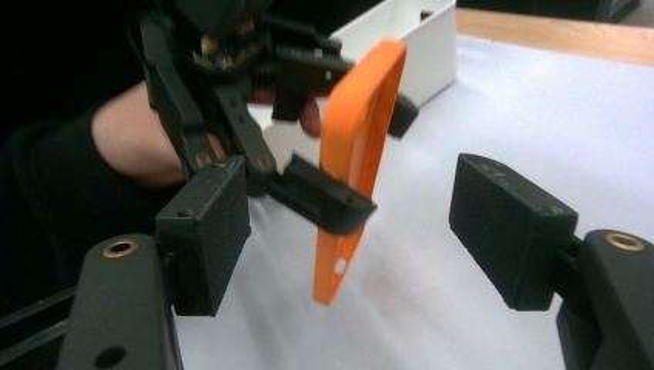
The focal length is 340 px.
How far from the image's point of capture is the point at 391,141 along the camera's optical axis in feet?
1.243

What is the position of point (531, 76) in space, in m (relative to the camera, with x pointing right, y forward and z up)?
(0.228, 0.371, 0.121)

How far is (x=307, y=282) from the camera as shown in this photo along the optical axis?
0.943ft

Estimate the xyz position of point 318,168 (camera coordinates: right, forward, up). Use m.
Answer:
(-0.003, 0.134, 0.006)

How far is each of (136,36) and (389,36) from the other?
346 mm

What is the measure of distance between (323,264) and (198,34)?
12.6 centimetres

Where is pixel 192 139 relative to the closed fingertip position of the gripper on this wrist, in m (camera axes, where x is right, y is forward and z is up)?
(-0.065, 0.028, 0.025)

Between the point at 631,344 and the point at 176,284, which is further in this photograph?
the point at 176,284

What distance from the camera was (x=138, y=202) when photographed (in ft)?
0.748

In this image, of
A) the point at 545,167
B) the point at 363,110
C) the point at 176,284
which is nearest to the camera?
the point at 176,284

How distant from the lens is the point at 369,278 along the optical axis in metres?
0.270

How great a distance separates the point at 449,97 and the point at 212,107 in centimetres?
32.0

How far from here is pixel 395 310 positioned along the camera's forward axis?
9.59 inches

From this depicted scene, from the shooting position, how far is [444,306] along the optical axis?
23.4 cm

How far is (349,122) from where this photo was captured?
119mm

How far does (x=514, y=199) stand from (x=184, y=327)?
30.9 cm

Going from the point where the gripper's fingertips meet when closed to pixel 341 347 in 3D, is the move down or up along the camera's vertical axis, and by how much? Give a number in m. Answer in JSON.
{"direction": "down", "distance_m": 0.110}

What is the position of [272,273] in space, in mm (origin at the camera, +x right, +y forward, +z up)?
(-50, 308, -82)

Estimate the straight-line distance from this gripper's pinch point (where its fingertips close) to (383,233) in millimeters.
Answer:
190

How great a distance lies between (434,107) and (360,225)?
0.296 meters

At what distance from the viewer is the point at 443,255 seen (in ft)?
0.854

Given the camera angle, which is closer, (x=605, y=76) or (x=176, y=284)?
(x=176, y=284)

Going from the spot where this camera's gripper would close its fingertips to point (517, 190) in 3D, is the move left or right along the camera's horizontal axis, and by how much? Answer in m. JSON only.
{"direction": "right", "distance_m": 0.037}

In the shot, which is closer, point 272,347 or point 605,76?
point 272,347

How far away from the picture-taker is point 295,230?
1.100 ft

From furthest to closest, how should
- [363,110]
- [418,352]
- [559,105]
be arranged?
[559,105] → [418,352] → [363,110]

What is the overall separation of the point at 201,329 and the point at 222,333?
2.5 centimetres
